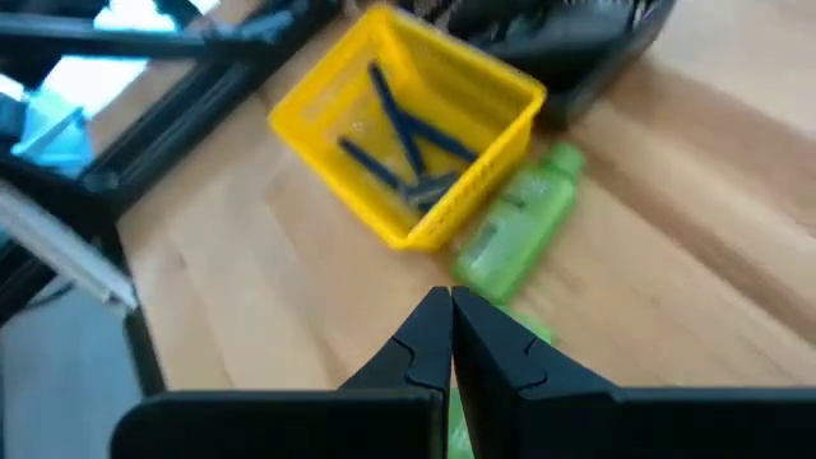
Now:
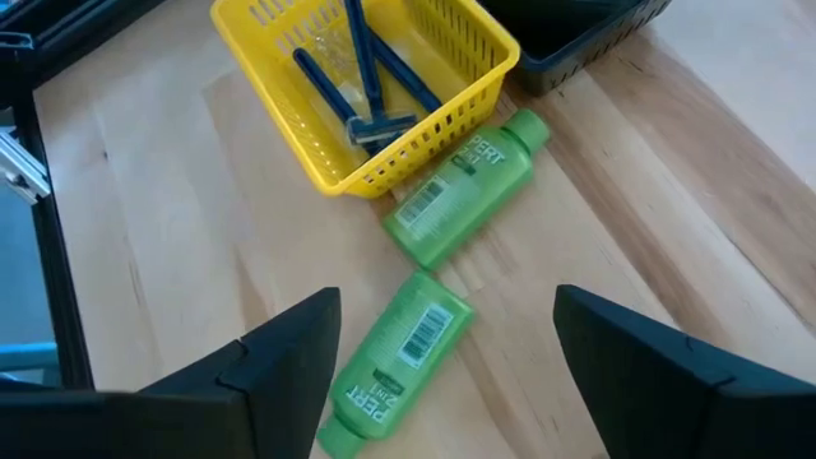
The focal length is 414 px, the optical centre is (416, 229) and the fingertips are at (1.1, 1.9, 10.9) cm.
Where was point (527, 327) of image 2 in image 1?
[611, 340]
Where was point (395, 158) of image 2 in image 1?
[451, 206]
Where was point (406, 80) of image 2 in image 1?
[441, 143]
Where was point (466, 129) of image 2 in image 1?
[504, 172]
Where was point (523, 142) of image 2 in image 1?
[564, 170]
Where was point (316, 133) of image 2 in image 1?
[374, 202]
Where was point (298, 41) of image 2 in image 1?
[340, 130]
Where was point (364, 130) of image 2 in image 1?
[413, 192]
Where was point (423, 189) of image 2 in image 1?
[481, 230]
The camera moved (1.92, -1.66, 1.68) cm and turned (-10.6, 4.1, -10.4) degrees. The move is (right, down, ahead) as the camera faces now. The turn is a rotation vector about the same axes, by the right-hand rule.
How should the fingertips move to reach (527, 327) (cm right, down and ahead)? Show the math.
Same point in image 1: (611, 340)
Lens distortion: small
Without the rotation = (611, 340) rotated by (10.6, -4.1, 10.4) degrees = (555, 288)
Disparity in y = 288 - 327 = -39 px
Pixels from centre = 288 - 229 = 59 px
Depth = (focal length × move down - pixels from centre × move ahead) / disparity = (414 × (-1.66) - 59 × 1.68) / (-39) = (-687.24 - 99.12) / (-39) = -786.36 / (-39) = 20.2 cm
Right of the camera = (x - centre x) × depth / focal length = (527 - 416) × 20.2 / 414 = 5.4 cm
Down from the camera = (y - centre y) × depth / focal length = (327 - 229) × 20.2 / 414 = 4.8 cm
Offset = (right, down, depth) - fingertips = (5.4, 4.8, 20.2) - (1.1, 1.9, 10.9) = (4.3, 2.9, 9.3) cm
Between the fingers? no
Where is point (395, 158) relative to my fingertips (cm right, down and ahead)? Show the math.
Same point in image 1: (451, 206)
Lens distortion: small
Without the rotation = (451, 206) rotated by (10.6, -4.1, 10.4) degrees = (433, 132)
Disparity in x = 433 - 395 = 38 px
Pixels from centre = 433 - 416 = 17 px
Depth = (focal length × move right - pixels from centre × move ahead) / disparity = (414 × 1.92 - 17 × 1.68) / 38 = (794.88 - 28.56) / 38 = 766.32 / 38 = 20.2 cm
Right of the camera = (x - centre x) × depth / focal length = (395 - 416) × 20.2 / 414 = -1.0 cm
Down from the camera = (y - centre y) × depth / focal length = (158 - 229) × 20.2 / 414 = -3.5 cm
Offset = (right, down, depth) - fingertips = (-1.0, -3.5, 20.2) - (1.1, 1.9, 10.9) = (-2.1, -5.4, 9.3) cm
Between the fingers? no
